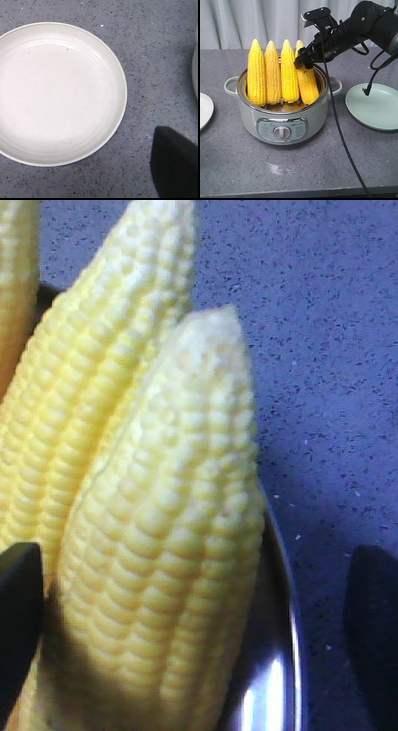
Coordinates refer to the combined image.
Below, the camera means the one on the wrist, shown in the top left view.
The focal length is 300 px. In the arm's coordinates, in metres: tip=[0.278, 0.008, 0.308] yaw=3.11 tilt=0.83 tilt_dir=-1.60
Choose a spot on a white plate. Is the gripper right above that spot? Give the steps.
White plate: pixel (47, 94)
Spot straight below the gripper: (57, 196)
Offset right in the picture ≈ -0.013 m
Offset up in the picture ≈ 0.121 m
Picture right, in the arm's axes = (cos(yaw), sin(yaw)) = (cos(3.11), sin(3.11)) = (-1.000, 0.032)
Picture up, in the arm's axes = (-sin(yaw), cos(yaw)) = (-0.032, -1.000)
Move = offset right · picture right + offset up · picture up = -0.013 · (-1.000, 0.032) + 0.121 · (-0.032, -1.000) = (0.009, -0.121) m
Target = tip + move = (0.278, 0.008) + (0.009, -0.121) = (0.287, -0.113) m
Length of the move = √(0.009² + (-0.121)²) = 0.121 m
Lined up (within 0.02 m)? 0.121 ≥ 0.02, so no
